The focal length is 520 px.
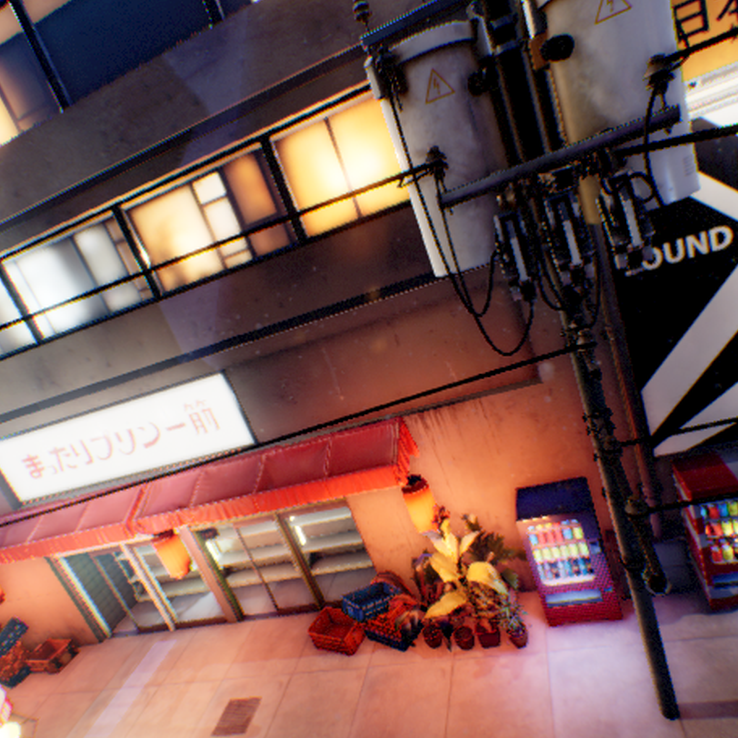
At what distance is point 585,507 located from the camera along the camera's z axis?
283 inches

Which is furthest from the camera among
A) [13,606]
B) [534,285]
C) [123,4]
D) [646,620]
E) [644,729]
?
[13,606]

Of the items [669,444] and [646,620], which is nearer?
[646,620]

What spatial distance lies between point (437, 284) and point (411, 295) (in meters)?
0.42

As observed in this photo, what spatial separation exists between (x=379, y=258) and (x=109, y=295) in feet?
18.8

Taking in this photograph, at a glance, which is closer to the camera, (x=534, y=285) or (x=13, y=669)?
(x=534, y=285)

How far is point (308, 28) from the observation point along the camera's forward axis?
685 centimetres

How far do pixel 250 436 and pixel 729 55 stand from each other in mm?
8581

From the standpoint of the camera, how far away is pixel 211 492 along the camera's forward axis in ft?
29.6

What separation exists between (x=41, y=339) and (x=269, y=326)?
4.68 metres

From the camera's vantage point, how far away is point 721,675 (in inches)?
250

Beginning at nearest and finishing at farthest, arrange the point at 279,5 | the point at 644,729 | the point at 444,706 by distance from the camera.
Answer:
the point at 644,729 < the point at 279,5 < the point at 444,706

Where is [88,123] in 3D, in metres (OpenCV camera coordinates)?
(-4.14, -3.61, 8.00)

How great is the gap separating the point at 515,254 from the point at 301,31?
5.59 m

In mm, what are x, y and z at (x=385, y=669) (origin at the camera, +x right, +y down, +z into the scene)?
(296, 5020, 8415)

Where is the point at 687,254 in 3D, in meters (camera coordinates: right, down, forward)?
(4.01, -1.42, 6.44)

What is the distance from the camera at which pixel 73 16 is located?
8.61 metres

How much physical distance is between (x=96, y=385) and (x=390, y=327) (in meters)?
5.60

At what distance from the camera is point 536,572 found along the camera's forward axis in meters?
7.70

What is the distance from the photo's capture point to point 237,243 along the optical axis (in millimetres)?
9164

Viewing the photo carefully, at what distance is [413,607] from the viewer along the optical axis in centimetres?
773

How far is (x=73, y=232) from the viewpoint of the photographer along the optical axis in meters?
9.56

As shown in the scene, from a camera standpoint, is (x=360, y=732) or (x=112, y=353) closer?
(x=360, y=732)
